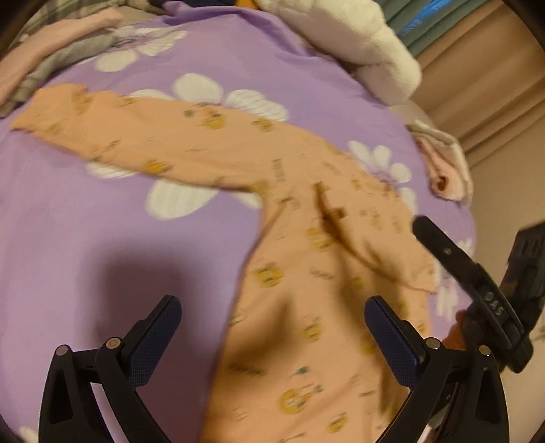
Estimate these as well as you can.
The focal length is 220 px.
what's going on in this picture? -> a light orange garment with a small print is spread out on a purple floral sheet, with black gripper parts reaching in from the edges and more fabric piled in the background.
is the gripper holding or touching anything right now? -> the gripper at the bottom left isn't holding anything, and the one on the right doesn't seem to be gripping anything either.
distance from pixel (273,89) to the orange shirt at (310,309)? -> Taking depth into account, pixel (273,89) and the orange shirt at (310,309) are 34.5 centimetres apart.
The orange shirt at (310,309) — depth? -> Along the camera's viewing axis, the orange shirt at (310,309) is 18.0 centimetres out.
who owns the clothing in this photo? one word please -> unknown
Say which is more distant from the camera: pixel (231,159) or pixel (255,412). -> Checking pixel (231,159) against pixel (255,412), the farther from the camera turns out to be pixel (231,159).
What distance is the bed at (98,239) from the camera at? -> The bed at (98,239) lies at roughly 12.3 centimetres from the camera.
